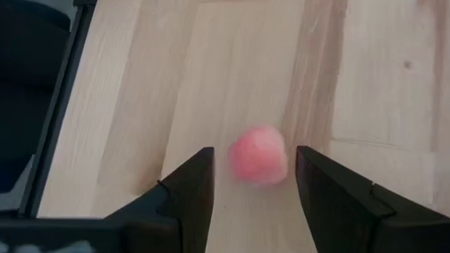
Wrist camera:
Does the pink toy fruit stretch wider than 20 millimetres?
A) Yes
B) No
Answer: A) Yes
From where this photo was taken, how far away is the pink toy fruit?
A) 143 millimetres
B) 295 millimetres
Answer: A) 143 millimetres
